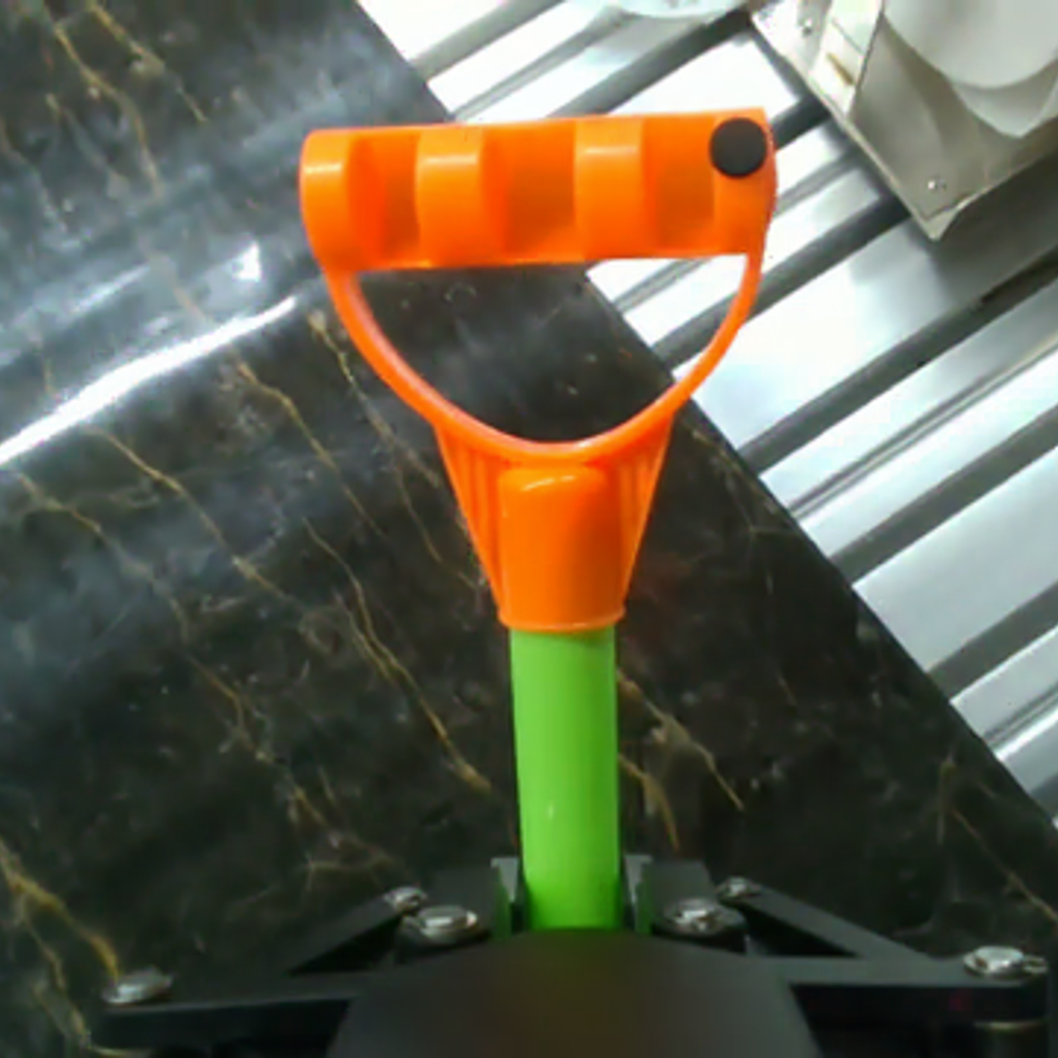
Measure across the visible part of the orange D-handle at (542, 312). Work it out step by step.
True size ≈ 5.5 cm
Endpoints: (534, 123), (558, 631)
Size in pixels = √((558 − 534)² + (631 − 123)²) = 509 px
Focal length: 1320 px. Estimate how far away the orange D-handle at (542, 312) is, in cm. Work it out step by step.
Depth = focal length × true size ÷ size in pixels = 1320 × 5.5 ÷ 509 = 14.3 cm
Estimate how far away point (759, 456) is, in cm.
37.5
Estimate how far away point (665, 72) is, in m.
0.407
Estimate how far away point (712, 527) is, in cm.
36.8
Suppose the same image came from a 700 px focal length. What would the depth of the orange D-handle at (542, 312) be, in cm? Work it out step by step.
Depth = focal length × true size ÷ size in pixels = 700 × 5.5 ÷ 509 = 7.6 cm
